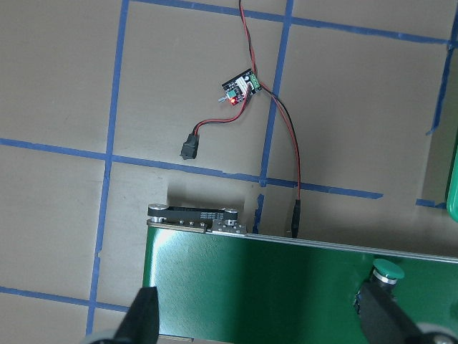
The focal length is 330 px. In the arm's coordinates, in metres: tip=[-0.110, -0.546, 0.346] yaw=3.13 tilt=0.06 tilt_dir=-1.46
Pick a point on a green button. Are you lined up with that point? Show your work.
Green button: pixel (387, 269)
Going straight down, the gripper lands at: (242, 198)
Error right in the image ≈ 0.180 m
Error up in the image ≈ -0.083 m
Image right, in the arm's axes = (cos(yaw), sin(yaw)) = (cos(3.13), sin(3.13)) = (-1.000, 0.012)
Image up, in the arm's axes = (-sin(yaw), cos(yaw)) = (-0.012, -1.000)
Move = error right * image right + error up * image up = 0.180 * (-1.000, 0.012) + (-0.083) * (-0.012, -1.000) = (-0.179, 0.085) m
Target = tip + move = (-0.110, -0.546) + (-0.179, 0.085) = (-0.289, -0.461) m
Length of the move = sqrt((-0.179)^2 + 0.085^2) = 0.198 m
Lined up (within 0.02 m)? 0.198 >= 0.02, so no
